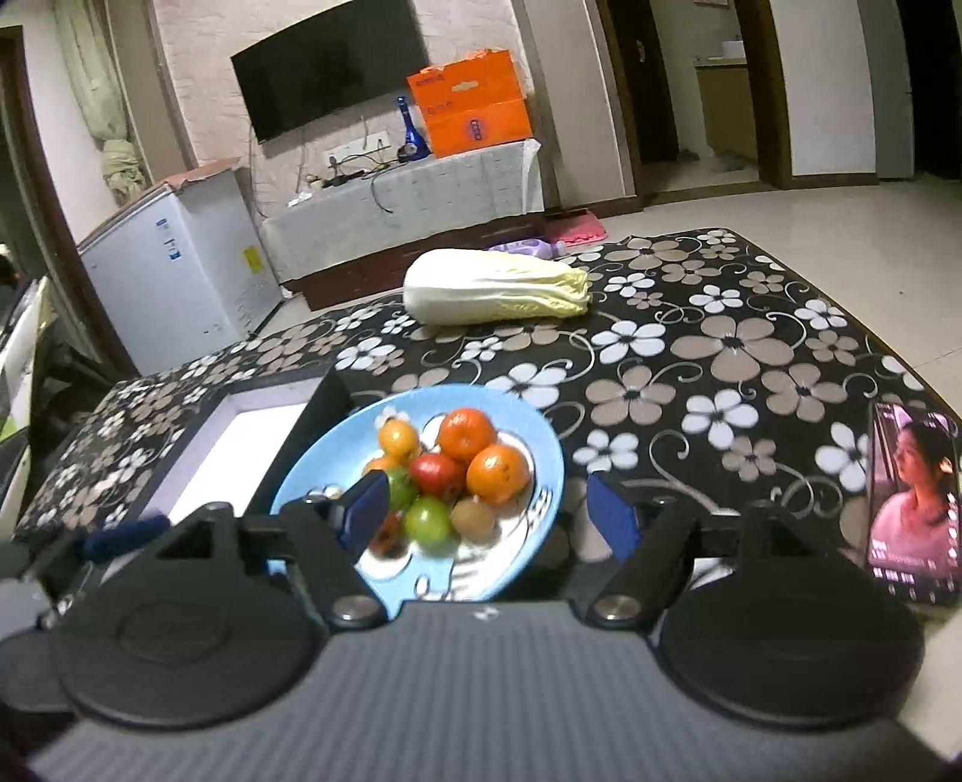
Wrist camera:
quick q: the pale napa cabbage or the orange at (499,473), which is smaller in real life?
The orange.

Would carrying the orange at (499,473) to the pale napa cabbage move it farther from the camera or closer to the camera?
Farther.

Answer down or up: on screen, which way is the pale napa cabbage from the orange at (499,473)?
Up.

